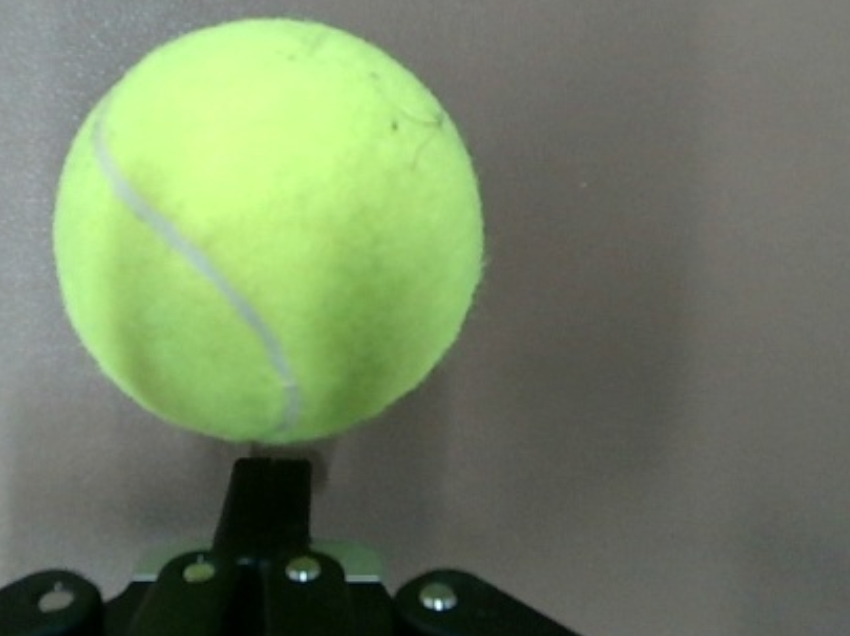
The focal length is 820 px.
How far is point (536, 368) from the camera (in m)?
0.16
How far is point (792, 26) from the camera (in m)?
0.16
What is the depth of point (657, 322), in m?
0.16
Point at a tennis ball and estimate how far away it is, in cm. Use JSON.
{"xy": [269, 210], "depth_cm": 10.5}
